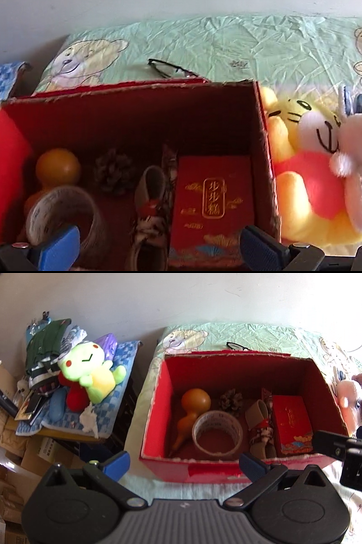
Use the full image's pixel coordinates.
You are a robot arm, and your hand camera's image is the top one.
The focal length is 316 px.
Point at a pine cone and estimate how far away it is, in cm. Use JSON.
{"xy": [114, 171], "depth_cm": 34.6}
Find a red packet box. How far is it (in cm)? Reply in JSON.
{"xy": [212, 211], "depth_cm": 29.4}
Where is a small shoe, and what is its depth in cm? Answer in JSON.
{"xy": [151, 210], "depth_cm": 29.7}
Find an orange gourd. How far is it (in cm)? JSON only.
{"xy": [57, 165], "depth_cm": 35.0}
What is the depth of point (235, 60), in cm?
50.1
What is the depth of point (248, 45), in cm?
52.3
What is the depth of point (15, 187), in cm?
34.5
